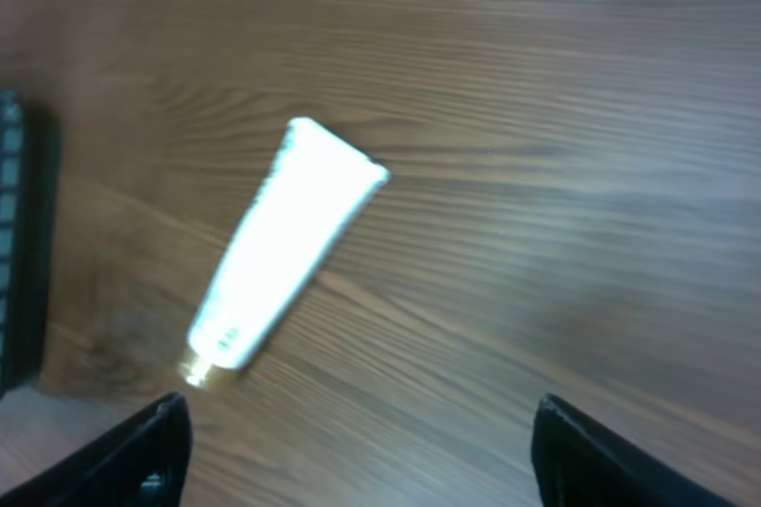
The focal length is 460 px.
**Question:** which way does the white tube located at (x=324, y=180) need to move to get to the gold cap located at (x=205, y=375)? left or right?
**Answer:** Left.

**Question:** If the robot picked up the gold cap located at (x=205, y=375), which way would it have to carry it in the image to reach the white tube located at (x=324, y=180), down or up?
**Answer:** Up.

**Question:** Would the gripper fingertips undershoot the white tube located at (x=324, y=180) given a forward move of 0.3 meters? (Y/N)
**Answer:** N.

